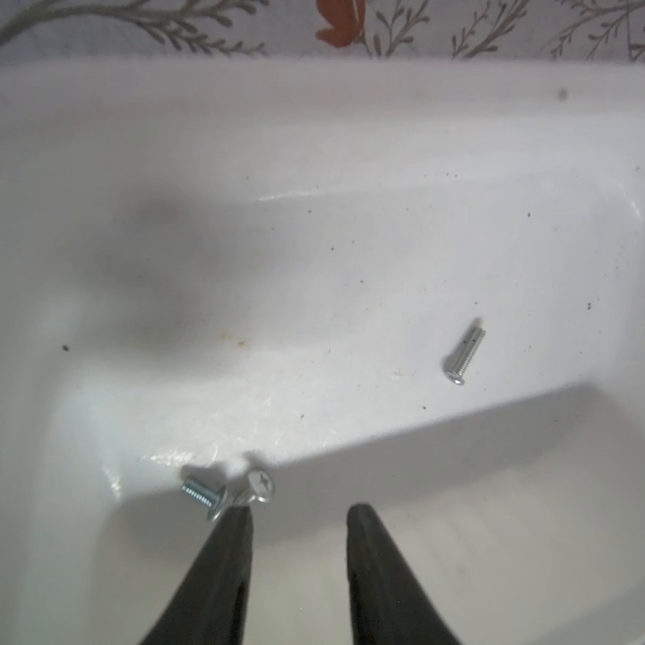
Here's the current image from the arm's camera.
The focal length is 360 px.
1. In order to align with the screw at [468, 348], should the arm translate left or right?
Right.
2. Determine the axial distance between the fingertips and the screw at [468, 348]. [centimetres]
5.3 cm.
